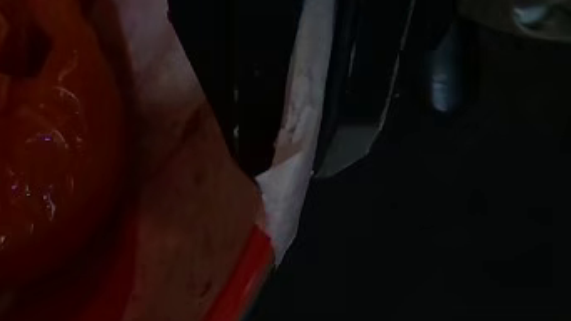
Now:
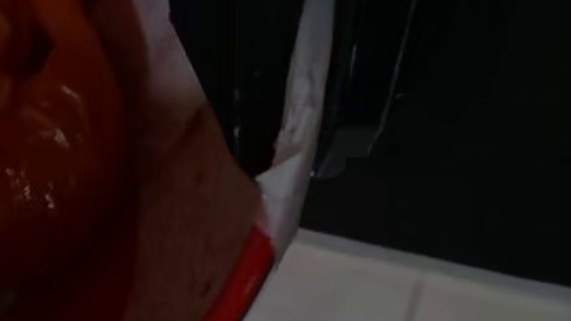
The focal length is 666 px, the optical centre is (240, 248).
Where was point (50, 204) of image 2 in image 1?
moved
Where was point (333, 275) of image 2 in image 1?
out of view
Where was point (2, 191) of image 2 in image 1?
moved
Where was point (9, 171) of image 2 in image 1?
moved
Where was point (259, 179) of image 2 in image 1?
on the gripper
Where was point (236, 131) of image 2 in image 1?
on the gripper
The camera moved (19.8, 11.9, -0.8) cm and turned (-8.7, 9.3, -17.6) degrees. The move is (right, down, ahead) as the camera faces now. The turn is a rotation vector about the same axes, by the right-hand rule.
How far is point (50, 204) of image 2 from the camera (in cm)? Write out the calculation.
In image 1: it moved, so can't triangulate
Estimated depth ≈ 19.0 cm
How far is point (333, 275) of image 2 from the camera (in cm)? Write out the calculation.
In image 1: out of view, so can't triangulate
Estimated depth ≈ 74.3 cm
